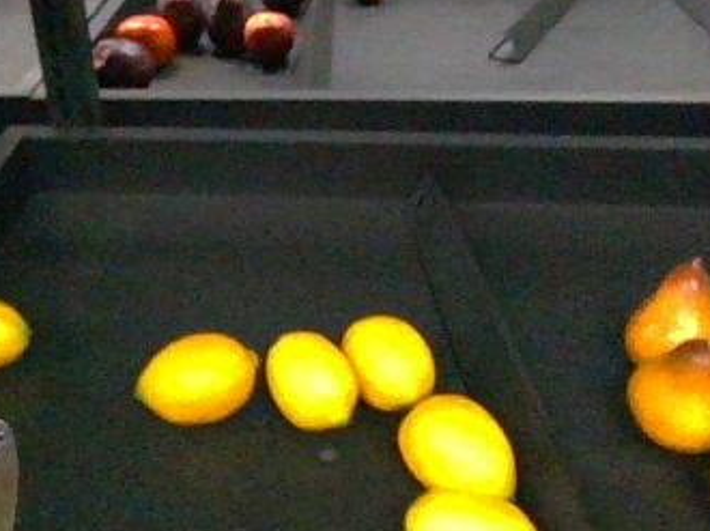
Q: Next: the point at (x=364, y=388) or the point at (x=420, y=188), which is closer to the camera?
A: the point at (x=364, y=388)
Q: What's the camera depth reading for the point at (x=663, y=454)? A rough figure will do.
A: 63 centimeters
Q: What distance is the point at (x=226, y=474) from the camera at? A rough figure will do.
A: 62 centimeters
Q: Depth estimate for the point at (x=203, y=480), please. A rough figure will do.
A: 61 centimeters
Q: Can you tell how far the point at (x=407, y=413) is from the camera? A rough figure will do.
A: 66 centimeters
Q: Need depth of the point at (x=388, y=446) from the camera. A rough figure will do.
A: 64 centimeters
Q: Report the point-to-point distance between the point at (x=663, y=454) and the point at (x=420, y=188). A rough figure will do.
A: 39 centimeters
